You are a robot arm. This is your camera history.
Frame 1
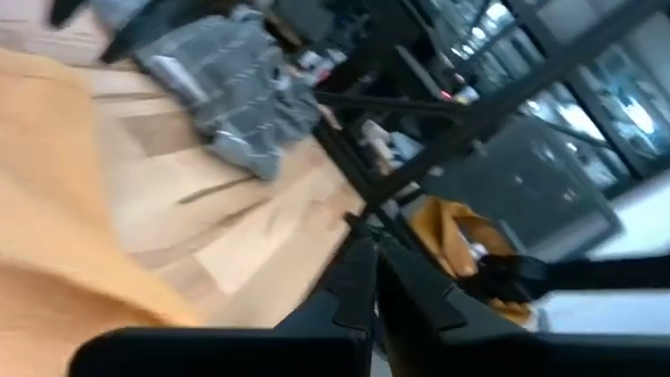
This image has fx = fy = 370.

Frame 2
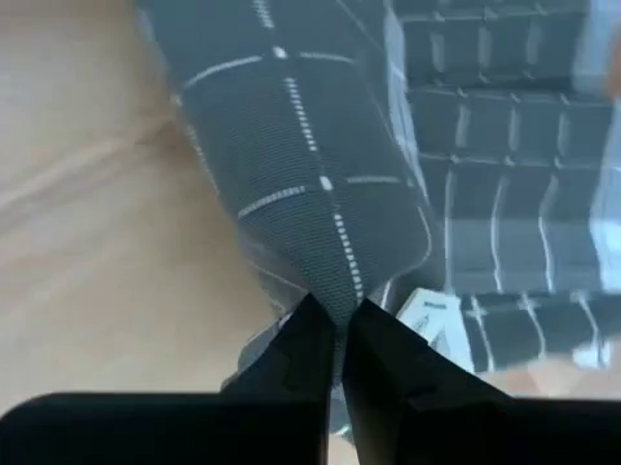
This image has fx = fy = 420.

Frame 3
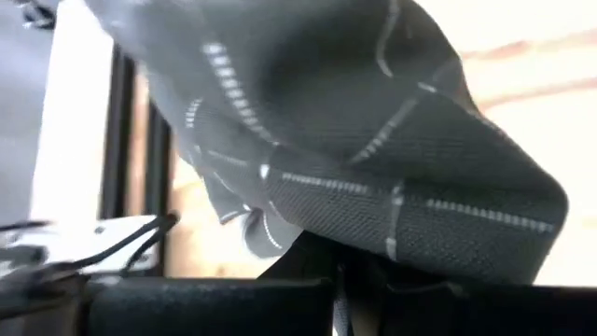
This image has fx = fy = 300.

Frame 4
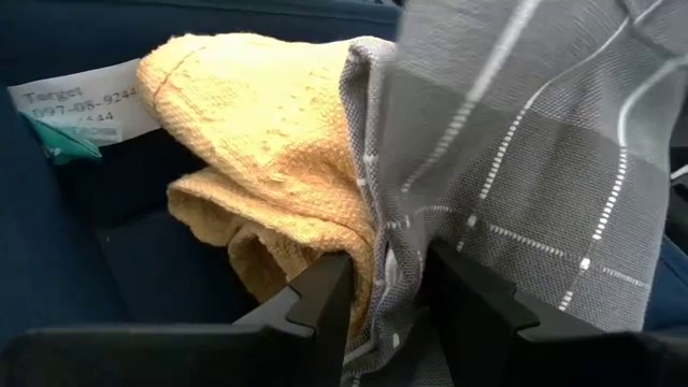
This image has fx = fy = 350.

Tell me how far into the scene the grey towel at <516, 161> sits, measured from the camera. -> Looks like 4 inches.
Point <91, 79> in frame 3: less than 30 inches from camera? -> Yes.
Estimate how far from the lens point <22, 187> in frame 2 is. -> Maybe 7 inches.
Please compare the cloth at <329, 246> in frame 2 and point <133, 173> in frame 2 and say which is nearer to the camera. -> I'd say the cloth at <329, 246> in frame 2.
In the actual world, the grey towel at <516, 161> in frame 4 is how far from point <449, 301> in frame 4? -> About 2 inches, straight-line.
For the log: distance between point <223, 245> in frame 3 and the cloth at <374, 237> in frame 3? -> 10 inches or so.
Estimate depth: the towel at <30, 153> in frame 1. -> 9 inches, roughly.
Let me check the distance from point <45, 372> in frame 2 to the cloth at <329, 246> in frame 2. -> They're about 6 inches apart.
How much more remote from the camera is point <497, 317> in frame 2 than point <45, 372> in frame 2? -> Approximately 3 inches.
